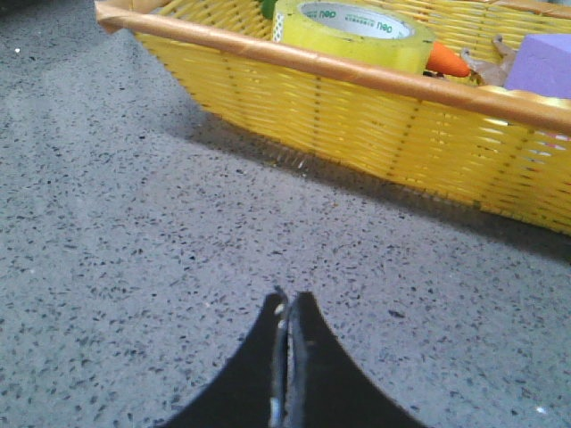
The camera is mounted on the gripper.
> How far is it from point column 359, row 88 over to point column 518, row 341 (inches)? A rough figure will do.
5
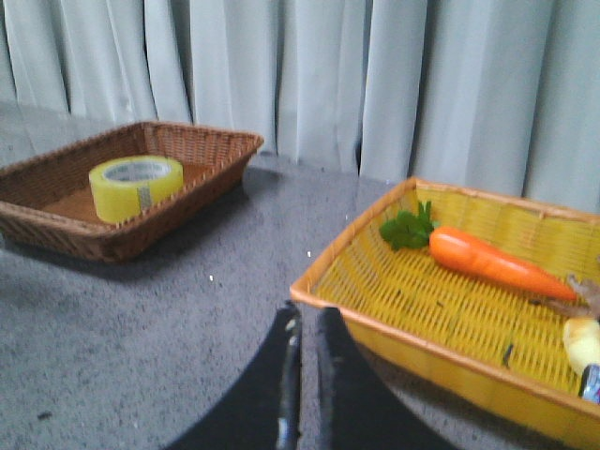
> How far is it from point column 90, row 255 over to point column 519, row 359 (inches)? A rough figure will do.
17
